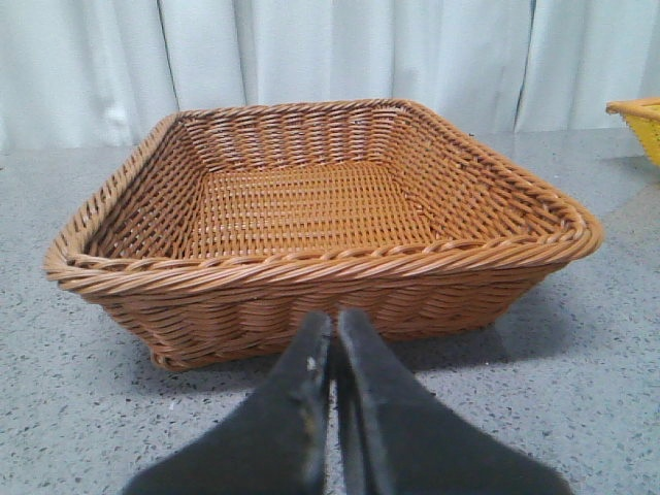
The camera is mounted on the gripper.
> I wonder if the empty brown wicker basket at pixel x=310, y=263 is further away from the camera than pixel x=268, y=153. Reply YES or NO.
NO
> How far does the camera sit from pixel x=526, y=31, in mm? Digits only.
618
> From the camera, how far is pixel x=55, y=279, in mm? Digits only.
192
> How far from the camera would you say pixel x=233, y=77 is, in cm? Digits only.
61.7
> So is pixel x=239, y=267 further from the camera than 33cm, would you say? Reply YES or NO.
NO
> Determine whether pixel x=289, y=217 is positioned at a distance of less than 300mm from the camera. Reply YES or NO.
NO
